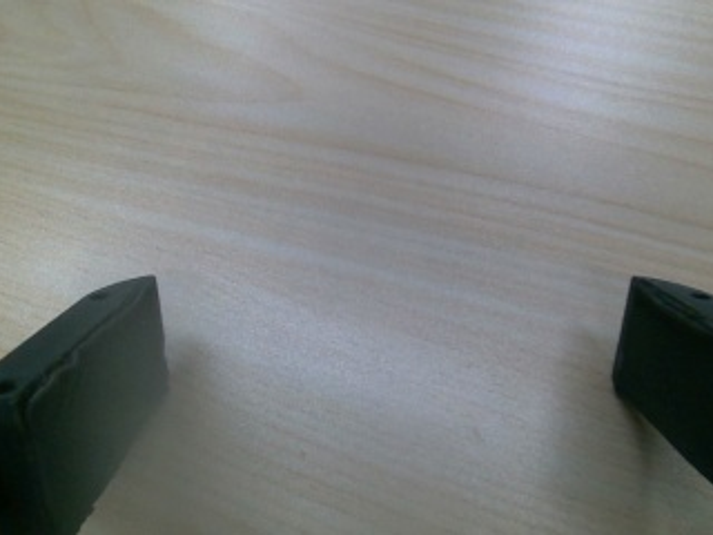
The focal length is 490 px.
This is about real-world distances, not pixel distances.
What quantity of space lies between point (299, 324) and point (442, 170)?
5.6 centimetres

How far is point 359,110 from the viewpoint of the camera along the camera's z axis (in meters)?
0.14

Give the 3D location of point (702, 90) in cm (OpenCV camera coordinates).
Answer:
(10.1, -5.2, 14.3)

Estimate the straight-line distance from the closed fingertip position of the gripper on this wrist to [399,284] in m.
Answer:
0.006

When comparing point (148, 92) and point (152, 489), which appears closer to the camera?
point (152, 489)

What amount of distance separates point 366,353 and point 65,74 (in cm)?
12.8

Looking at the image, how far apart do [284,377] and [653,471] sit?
78 mm

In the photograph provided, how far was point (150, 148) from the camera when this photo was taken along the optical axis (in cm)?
13.5

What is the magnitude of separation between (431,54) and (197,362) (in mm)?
112

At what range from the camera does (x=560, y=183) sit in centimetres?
12.9

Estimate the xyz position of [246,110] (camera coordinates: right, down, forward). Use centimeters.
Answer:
(-3.2, -4.6, 14.0)

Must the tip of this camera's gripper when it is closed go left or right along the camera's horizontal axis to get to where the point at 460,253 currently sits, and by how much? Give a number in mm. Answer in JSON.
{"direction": "right", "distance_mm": 19}

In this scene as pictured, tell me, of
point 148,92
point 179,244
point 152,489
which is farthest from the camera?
point 148,92

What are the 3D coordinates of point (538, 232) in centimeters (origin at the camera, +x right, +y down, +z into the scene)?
(4.6, -0.9, 12.2)

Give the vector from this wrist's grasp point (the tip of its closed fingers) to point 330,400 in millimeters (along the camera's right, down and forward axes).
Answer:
(-12, 22, -8)

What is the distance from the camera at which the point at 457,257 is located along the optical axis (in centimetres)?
11.9

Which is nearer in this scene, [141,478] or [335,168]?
[141,478]

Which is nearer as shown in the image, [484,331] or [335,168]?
[484,331]

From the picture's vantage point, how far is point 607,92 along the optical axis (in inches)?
5.62

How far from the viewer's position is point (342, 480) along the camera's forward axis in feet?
0.32

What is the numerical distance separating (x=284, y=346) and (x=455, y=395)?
0.04 meters

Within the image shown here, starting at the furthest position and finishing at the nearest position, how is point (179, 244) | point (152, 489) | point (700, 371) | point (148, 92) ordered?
point (148, 92)
point (179, 244)
point (152, 489)
point (700, 371)

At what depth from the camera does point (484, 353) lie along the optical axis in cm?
10.9

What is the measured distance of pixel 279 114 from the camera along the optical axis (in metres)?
0.14

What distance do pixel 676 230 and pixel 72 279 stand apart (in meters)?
0.15

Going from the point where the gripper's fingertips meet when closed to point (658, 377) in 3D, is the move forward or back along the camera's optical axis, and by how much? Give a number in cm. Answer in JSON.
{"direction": "back", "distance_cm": 3.3}

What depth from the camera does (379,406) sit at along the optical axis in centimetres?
10.4
